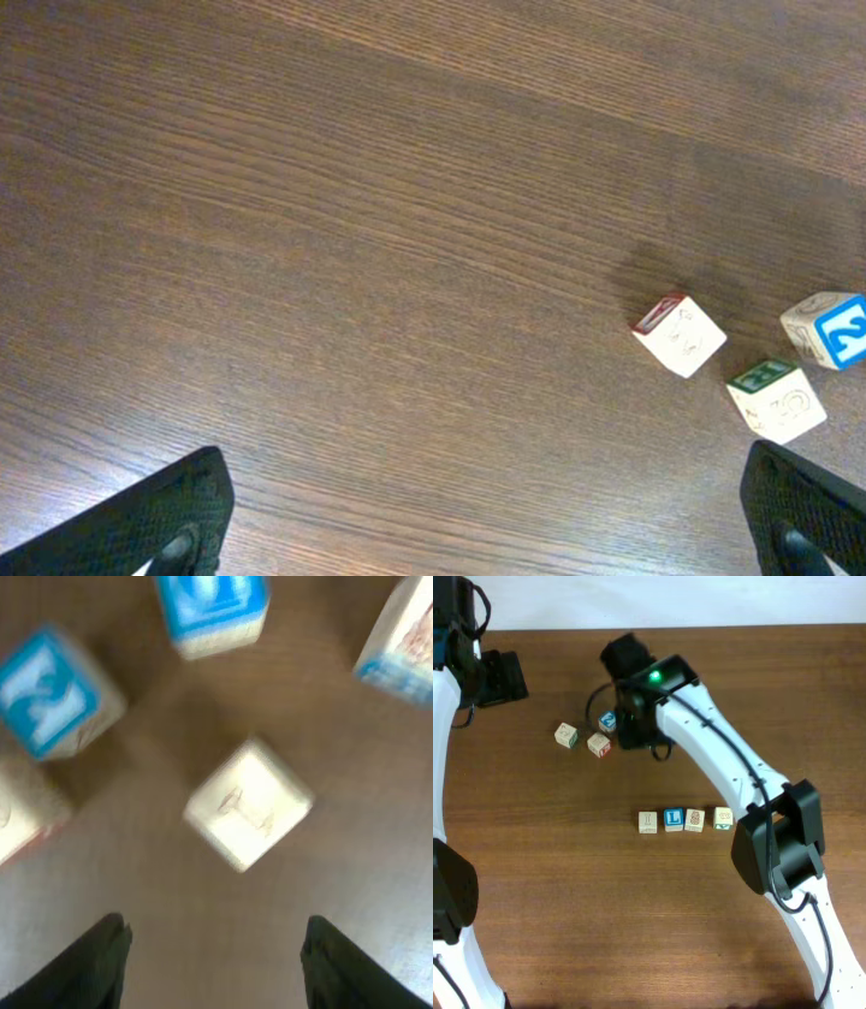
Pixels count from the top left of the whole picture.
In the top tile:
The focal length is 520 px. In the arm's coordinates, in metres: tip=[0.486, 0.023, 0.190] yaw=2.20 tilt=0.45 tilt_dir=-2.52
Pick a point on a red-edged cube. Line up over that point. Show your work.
Red-edged cube: at (679, 334)
Going straight down, the gripper lands at: (485, 348)
Offset right in the picture ~ 0.098 m
Offset up in the picture ~ 0.012 m
Picture right, in the arm's axes = (cos(yaw), sin(yaw)) = (cos(2.20), sin(2.20)) = (-0.589, 0.808)
Picture up, in the arm's axes = (-sin(yaw), cos(yaw)) = (-0.808, -0.589)
Move = offset right * picture right + offset up * picture up = 0.098 * (-0.589, 0.808) + 0.012 * (-0.808, -0.589) = (-0.067, 0.072) m
New position = tip + move = (0.486, 0.023) + (-0.067, 0.072) = (0.419, 0.095) m
Length of the move = sqrt((-0.067)**2 + 0.072**2) = 0.098 m
Lined up before the move (within 0.02 m)? 0.098 >= 0.02, so no
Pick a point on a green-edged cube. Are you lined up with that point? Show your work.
Green-edged cube: at (776, 398)
Going straight down, the gripper lands at: (485, 348)
Offset right in the picture ~ 0.149 m
Offset up in the picture ~ -0.021 m
Picture right, in the arm's axes = (cos(yaw), sin(yaw)) = (cos(2.20), sin(2.20)) = (-0.589, 0.808)
Picture up, in the arm's axes = (-sin(yaw), cos(yaw)) = (-0.808, -0.589)
Move = offset right * picture right + offset up * picture up = 0.149 * (-0.589, 0.808) + (-0.021) * (-0.808, -0.589) = (-0.071, 0.133) m
New position = tip + move = (0.486, 0.023) + (-0.071, 0.133) = (0.415, 0.156) m
Length of the move = sqrt((-0.071)**2 + 0.133**2) = 0.151 m
Lined up (within 0.02 m)? 0.151 >= 0.02, so no
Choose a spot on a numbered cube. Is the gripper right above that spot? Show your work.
Numbered cube: at (836, 329)
Going straight down, the gripper lands at: (485, 348)
Offset right in the picture ~ 0.178 m
Offset up in the picture ~ 0.015 m
Picture right, in the arm's axes = (cos(yaw), sin(yaw)) = (cos(2.20), sin(2.20)) = (-0.589, 0.808)
Picture up, in the arm's axes = (-sin(yaw), cos(yaw)) = (-0.808, -0.589)
Move = offset right * picture right + offset up * picture up = 0.178 * (-0.589, 0.808) + 0.015 * (-0.808, -0.589) = (-0.117, 0.135) m
New position = tip + move = (0.486, 0.023) + (-0.117, 0.135) = (0.369, 0.158) m
Length of the move = sqrt((-0.117)**2 + 0.135**2) = 0.179 m
Lined up (within 0.02 m)? 0.179 >= 0.02, so no
